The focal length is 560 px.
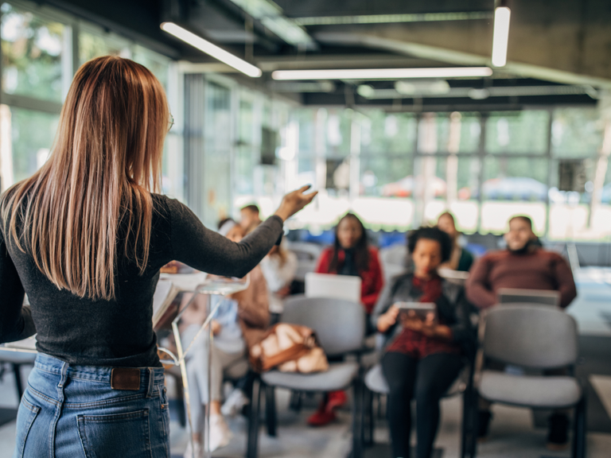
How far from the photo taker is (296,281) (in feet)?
16.2

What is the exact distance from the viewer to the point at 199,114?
8638 millimetres

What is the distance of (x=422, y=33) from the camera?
7174 mm

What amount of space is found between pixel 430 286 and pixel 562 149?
10.8m

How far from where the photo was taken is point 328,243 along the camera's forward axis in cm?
943

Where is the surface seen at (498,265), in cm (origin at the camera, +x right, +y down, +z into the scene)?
(151, 28, 442)

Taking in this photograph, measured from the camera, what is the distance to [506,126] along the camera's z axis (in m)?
12.9

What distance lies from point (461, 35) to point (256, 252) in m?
6.57

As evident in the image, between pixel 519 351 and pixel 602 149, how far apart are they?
35.8ft

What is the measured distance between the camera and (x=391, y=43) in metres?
7.31

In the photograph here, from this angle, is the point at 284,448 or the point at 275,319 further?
the point at 275,319

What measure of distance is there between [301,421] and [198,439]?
0.91 metres

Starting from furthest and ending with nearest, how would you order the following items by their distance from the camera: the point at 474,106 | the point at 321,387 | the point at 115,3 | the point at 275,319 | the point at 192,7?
the point at 474,106
the point at 192,7
the point at 115,3
the point at 275,319
the point at 321,387

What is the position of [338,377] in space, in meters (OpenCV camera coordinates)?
(0.19, 0.84, 3.16)

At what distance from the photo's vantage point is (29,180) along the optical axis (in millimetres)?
1123

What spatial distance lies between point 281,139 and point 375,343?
947 cm

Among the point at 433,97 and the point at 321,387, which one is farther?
the point at 433,97

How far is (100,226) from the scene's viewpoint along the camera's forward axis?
1.06 metres

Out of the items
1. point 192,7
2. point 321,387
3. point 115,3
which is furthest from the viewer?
point 192,7

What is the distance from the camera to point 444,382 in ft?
9.83

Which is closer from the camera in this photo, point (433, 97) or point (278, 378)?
point (278, 378)

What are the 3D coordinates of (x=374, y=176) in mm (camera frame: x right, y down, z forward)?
(1681, -1295, 13719)

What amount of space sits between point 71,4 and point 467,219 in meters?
10.2
